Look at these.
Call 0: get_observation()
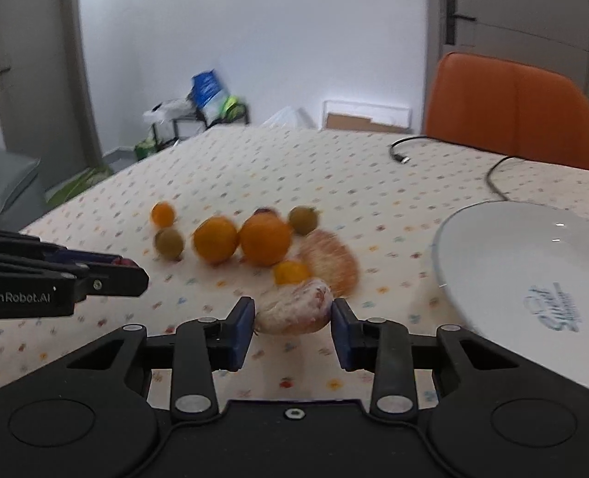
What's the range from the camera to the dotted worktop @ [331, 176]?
40.9 cm

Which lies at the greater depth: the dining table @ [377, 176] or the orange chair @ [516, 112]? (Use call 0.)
The orange chair

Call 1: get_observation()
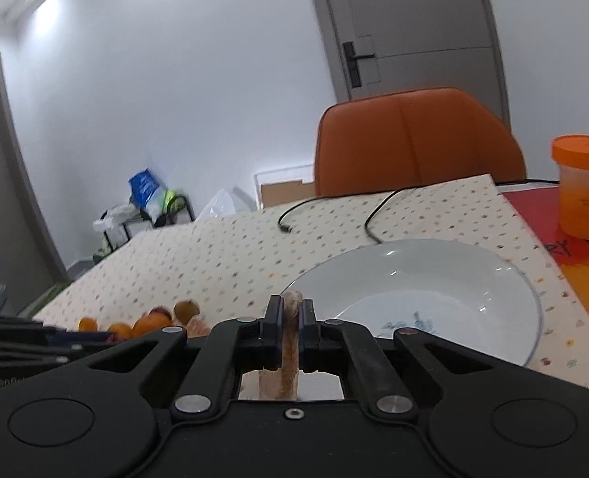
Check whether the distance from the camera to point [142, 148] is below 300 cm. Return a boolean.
True

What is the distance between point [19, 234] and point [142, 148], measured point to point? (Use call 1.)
139.3 cm

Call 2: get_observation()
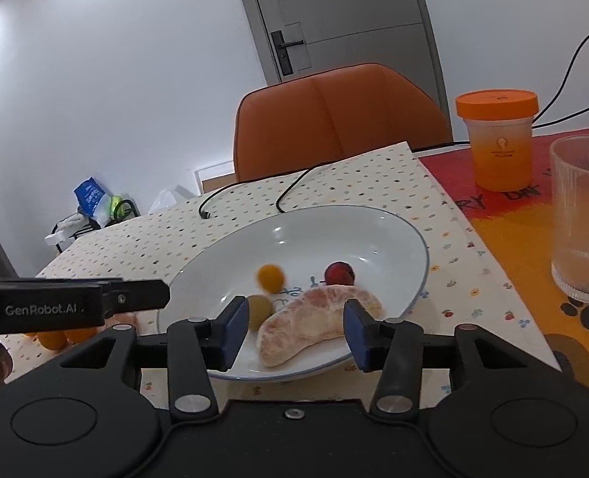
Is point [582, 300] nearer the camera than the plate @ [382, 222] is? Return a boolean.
True

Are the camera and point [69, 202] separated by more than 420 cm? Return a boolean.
False

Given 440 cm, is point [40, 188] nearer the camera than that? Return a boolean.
True

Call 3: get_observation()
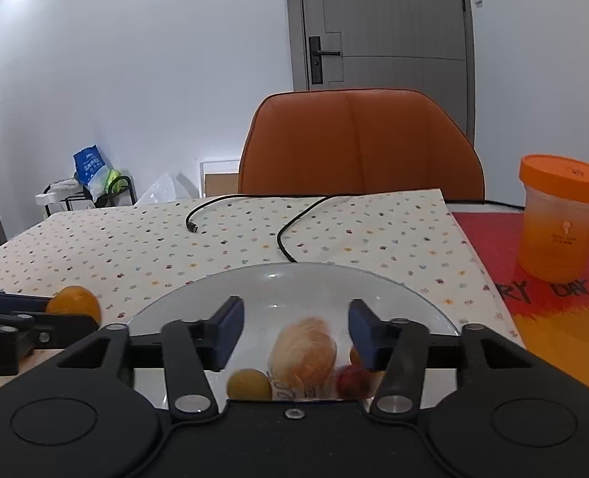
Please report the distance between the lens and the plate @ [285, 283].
25.1 cm

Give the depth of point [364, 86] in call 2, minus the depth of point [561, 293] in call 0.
49.0 cm

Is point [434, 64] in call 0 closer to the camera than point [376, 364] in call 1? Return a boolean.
False

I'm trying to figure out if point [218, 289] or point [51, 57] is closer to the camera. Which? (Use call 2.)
Point [218, 289]

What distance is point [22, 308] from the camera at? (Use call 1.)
210.3 cm

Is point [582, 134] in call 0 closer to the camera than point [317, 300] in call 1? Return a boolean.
False

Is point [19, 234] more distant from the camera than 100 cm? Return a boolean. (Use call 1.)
True

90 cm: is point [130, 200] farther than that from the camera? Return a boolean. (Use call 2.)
True

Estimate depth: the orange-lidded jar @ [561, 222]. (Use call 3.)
23.7 cm

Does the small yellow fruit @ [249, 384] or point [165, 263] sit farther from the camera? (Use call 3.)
Point [165, 263]

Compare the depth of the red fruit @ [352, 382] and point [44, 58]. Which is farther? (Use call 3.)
Point [44, 58]

